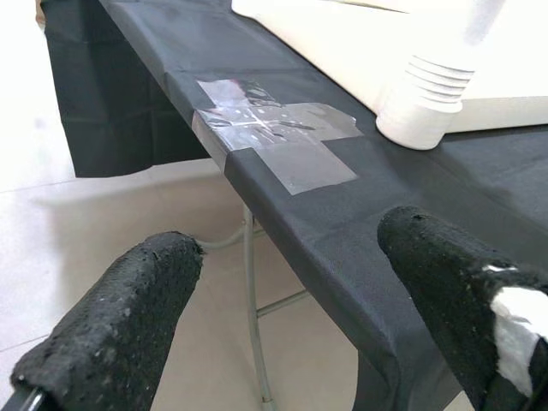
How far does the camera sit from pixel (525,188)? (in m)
0.260 m.

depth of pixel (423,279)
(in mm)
80 mm.

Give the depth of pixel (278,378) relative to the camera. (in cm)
79.6 cm.

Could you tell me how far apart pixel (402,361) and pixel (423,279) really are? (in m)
0.072 m.

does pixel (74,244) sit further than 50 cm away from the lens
Yes.

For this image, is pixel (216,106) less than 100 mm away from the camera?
No.

